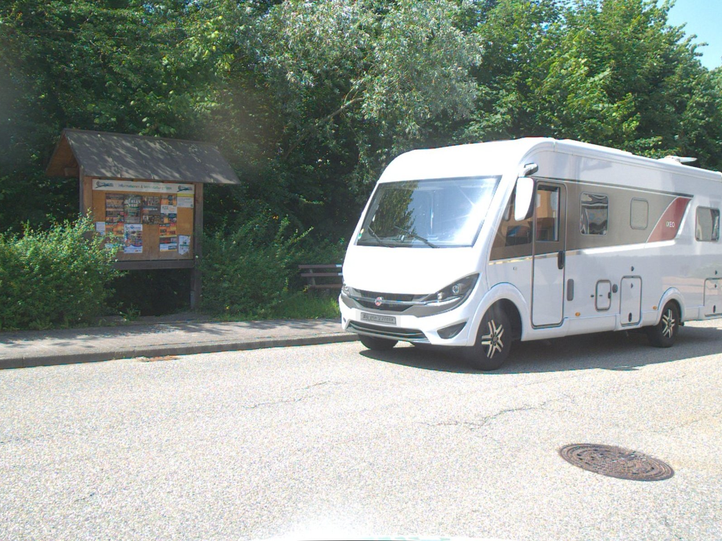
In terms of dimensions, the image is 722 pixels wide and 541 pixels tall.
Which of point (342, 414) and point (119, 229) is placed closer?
point (342, 414)

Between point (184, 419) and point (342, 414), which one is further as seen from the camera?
point (342, 414)

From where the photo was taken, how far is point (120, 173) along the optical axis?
10244mm

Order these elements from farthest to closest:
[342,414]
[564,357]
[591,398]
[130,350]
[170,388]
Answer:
[564,357] → [130,350] → [591,398] → [170,388] → [342,414]

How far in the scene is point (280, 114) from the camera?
1650 cm

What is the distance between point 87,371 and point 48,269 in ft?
7.47

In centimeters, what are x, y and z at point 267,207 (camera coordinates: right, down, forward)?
(-189, -123, 1473)

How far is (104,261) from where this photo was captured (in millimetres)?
9507

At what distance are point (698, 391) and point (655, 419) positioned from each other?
176 centimetres

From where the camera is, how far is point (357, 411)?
607 centimetres

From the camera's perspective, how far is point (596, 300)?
9.76 metres

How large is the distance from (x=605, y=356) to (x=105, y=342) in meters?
6.51

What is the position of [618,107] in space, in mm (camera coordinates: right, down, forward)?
(6908, -4180, 19558)

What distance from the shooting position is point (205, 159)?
11645mm

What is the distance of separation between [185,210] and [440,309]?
5.11m

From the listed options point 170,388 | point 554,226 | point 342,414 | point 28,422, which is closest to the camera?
point 28,422

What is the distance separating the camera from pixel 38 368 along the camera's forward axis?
760 centimetres

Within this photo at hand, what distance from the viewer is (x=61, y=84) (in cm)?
1301

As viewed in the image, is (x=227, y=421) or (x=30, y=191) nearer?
(x=227, y=421)

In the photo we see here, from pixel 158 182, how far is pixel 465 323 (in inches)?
219

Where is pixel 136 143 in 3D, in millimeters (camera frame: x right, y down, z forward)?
(-3401, -1827, 10973)

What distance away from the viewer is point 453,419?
239 inches

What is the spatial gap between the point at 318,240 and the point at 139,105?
6.90m
